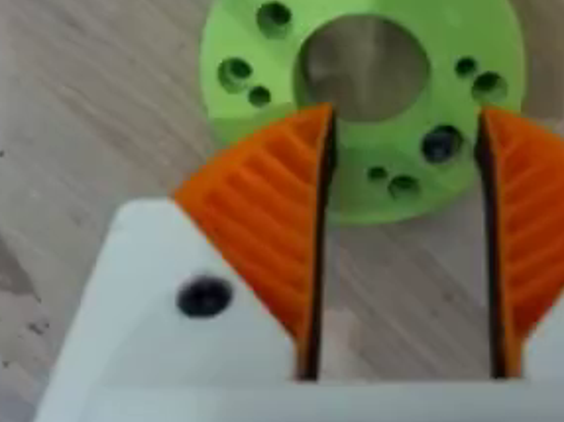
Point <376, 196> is 20 millimeters above the table.
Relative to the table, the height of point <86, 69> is 0 millimeters.
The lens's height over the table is 206 millimeters.
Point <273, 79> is 21 millimeters above the table.
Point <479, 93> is 16 millimeters above the table.
